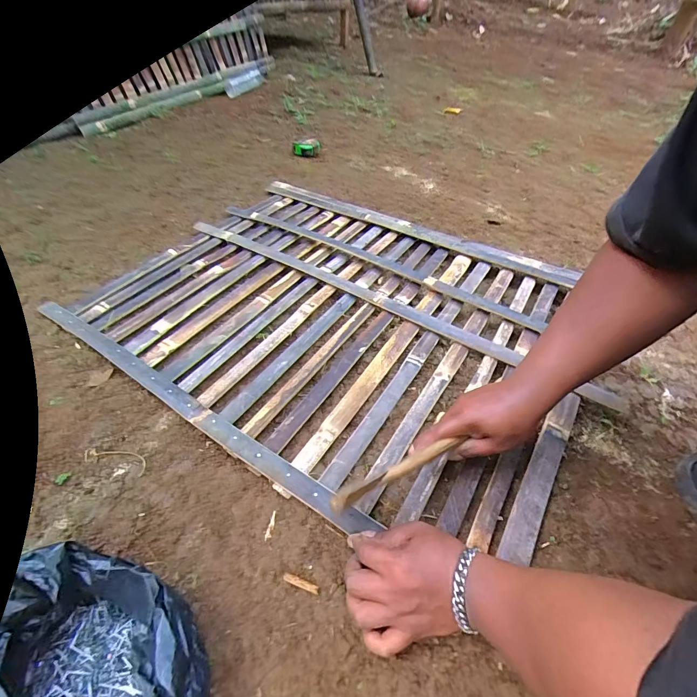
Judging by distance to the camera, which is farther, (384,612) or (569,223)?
(569,223)

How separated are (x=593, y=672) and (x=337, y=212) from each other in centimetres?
89.1

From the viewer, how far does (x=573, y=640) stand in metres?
0.191

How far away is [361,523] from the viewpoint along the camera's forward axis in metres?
0.407

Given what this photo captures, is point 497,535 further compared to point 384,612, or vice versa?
point 497,535

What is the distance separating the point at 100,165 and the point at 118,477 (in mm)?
1202

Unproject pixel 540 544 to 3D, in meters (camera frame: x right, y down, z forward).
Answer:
(0.229, 0.233, 0.417)

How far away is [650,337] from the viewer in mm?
343

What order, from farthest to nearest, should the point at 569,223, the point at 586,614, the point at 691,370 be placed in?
the point at 569,223, the point at 691,370, the point at 586,614

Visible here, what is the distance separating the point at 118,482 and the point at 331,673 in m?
0.331

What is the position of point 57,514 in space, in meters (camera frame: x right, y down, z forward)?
(-0.351, 0.201, 0.422)

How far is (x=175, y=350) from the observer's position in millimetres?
597

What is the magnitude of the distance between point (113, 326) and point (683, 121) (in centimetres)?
77.0

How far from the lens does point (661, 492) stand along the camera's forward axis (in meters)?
0.453

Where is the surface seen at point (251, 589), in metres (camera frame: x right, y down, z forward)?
(-0.105, 0.261, 0.377)

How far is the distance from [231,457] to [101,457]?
0.172 metres

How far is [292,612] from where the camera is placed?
0.364 metres

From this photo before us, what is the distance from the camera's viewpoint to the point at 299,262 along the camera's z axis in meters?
0.732

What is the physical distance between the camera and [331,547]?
40.4 centimetres

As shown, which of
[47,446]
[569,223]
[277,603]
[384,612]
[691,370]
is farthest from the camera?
[569,223]

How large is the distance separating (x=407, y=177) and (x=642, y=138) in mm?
1105

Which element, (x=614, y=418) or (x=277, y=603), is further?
(x=614, y=418)

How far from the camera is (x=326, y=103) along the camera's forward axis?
158.8 cm
